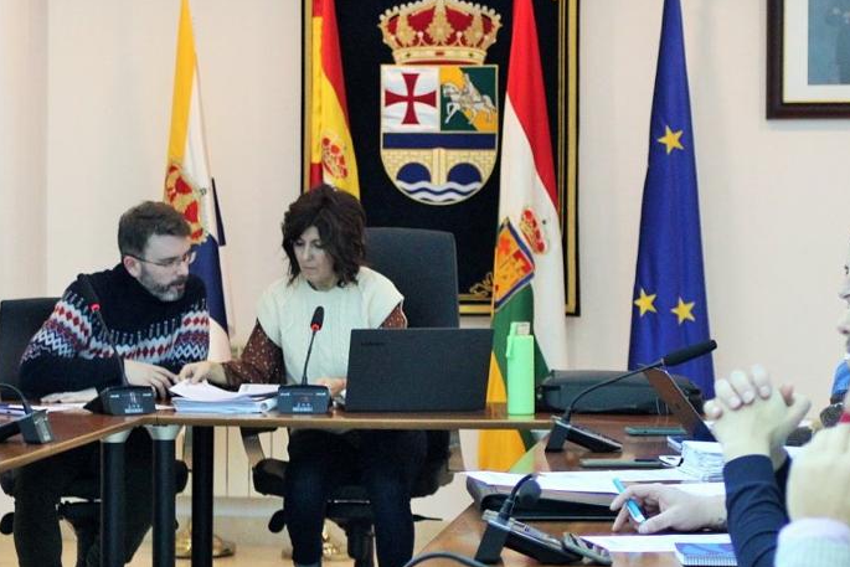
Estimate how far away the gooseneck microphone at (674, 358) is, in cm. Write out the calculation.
Opposite edges: (545, 451), (714, 340)
True span across the view: about 41.4 cm
Apparent span = sqrt((714 - 545)^2 + (451 - 340)^2) = 202 px
Focal length: about 1760 px
Depth = focal length * true span / apparent span = 1760 * 41.4 / 202 = 360.7 cm
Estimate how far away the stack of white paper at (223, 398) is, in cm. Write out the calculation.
Opposite edges: (171, 397), (275, 402)
True span across the view: about 26.5 cm
Apparent span = sqrt((275 - 171)^2 + (402 - 397)^2) = 104 px
Depth = focal length * true span / apparent span = 1760 * 26.5 / 104 = 448.5 cm
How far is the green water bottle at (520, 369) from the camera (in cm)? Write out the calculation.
Opposite edges: (520, 321), (520, 417)
True span across the view: about 23.6 cm
Apparent span = 417 - 321 = 96 px
Depth = focal length * true span / apparent span = 1760 * 23.6 / 96 = 432.7 cm
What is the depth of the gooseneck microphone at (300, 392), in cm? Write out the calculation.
Opposite edges: (320, 306), (319, 412)
True span across the view: about 26.4 cm
Apparent span = sqrt((320 - 319)^2 + (412 - 306)^2) = 106 px
Depth = focal length * true span / apparent span = 1760 * 26.4 / 106 = 438.3 cm
